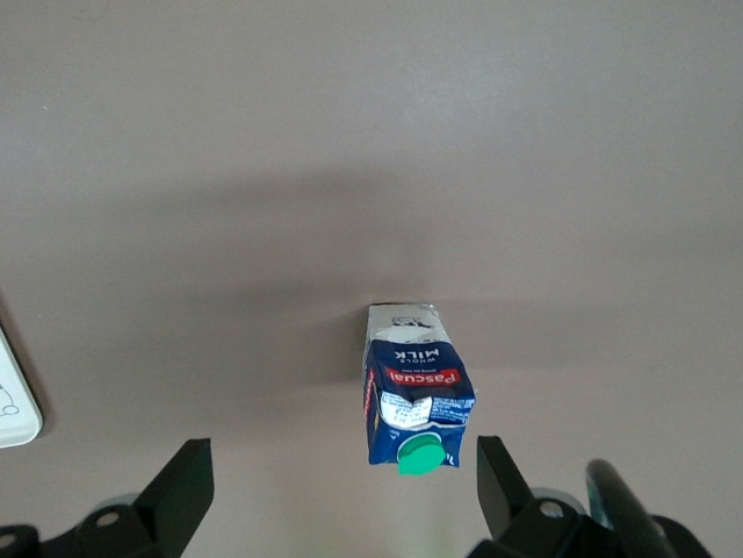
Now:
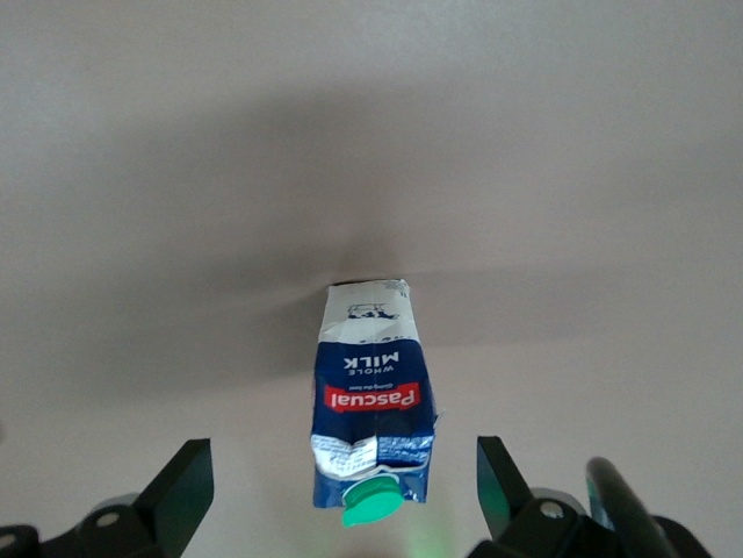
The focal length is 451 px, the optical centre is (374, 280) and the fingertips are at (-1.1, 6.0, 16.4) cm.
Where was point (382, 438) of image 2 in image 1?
[436, 398]
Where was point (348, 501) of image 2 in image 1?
[404, 451]
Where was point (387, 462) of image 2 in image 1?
[436, 420]
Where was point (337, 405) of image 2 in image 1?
[395, 379]
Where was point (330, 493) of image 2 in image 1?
[389, 445]
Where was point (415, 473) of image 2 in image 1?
[455, 433]
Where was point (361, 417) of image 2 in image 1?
[416, 387]
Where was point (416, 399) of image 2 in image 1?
[456, 379]
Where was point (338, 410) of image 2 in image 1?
[396, 382]
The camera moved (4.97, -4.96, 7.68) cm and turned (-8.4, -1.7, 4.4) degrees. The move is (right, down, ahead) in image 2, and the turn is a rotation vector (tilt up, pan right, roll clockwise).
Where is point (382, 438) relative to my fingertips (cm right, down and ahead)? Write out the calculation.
In image 1: (436, 398)
Lens distortion: small
Corrected for the turn = (436, 398) rotated by (8.4, 1.7, -4.4) degrees = (454, 324)
Parallax in y = 324 − 438 = -114 px
Pixels from centre = 324 − 280 = 44 px
Depth = (focal length × move down − pixels from centre × move ahead) ÷ parallax = (451 × (-4.96) − 44 × 7.68) ÷ (-114) = (-2236.96 − 337.92) ÷ (-114) = -2574.88 ÷ (-114) = 22.6 cm
Right of the camera = (x − centre x) × depth ÷ focal length = (382 − 374) × 22.6 ÷ 451 = 0.4 cm
Down from the camera = (y − centre y) × depth ÷ focal length = (438 − 280) × 22.6 ÷ 451 = 7.9 cm
From the fingertips = (right, down, depth) − fingertips = (0.4, 7.9, 22.6) − (-1.1, 6.0, 16.4) = (1.5, 1.9, 6.2) cm
Between the fingers? no
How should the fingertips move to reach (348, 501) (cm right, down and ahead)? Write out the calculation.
In image 1: (404, 451)
Lens distortion: small
Corrected for the turn = (404, 451) rotated by (8.4, 1.7, -4.4) degrees = (426, 376)
Parallax in y = 376 − 501 = -125 px
Pixels from centre = 376 − 280 = 96 px
Depth = (focal length × move down − pixels from centre × move ahead) ÷ parallax = (451 × (-4.96) − 96 × 7.68) ÷ (-125) = (-2236.96 − 737.28) ÷ (-125) = -2974.24 ÷ (-125) = 23.8 cm
Right of the camera = (x − centre x) × depth ÷ focal length = (348 − 374) × 23.8 ÷ 451 = -1.4 cm
Down from the camera = (y − centre y) × depth ÷ focal length = (501 − 280) × 23.8 ÷ 451 = 11.7 cm
From the fingertips = (right, down, depth) − fingertips = (-1.4, 11.7, 23.8) − (-1.1, 6.0, 16.4) = (-0.3, 5.7, 7.4) cm
Between the fingers? no
